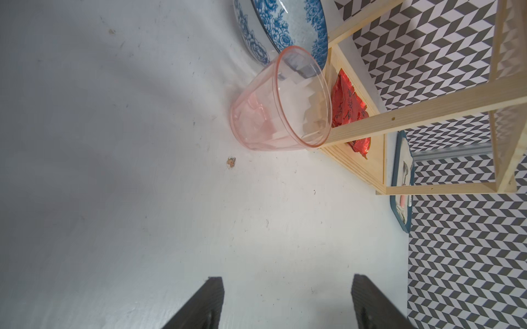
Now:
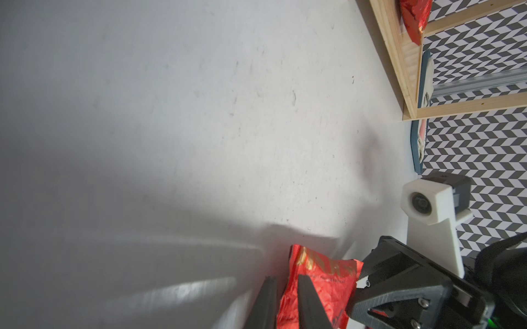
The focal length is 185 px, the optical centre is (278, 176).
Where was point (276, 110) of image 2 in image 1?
[256, 234]
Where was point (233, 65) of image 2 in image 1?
[234, 222]
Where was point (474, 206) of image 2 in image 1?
[467, 266]
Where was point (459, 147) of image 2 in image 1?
[447, 208]
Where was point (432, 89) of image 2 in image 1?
[410, 159]
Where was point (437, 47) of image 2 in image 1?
[410, 126]
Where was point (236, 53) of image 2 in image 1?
[236, 217]
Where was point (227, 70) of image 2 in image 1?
[231, 226]
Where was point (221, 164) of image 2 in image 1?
[226, 271]
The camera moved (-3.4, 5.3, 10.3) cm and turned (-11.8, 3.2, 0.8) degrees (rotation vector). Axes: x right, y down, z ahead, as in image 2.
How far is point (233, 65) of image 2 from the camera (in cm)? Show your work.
In image 1: (234, 222)
Lens distortion: small, but non-square pixels can throw off triangulation
Depth by eye: about 8.2 cm
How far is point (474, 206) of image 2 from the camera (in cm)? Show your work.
In image 1: (467, 266)
Lens distortion: small, but non-square pixels can throw off triangulation
Depth by eye: about 61.6 cm
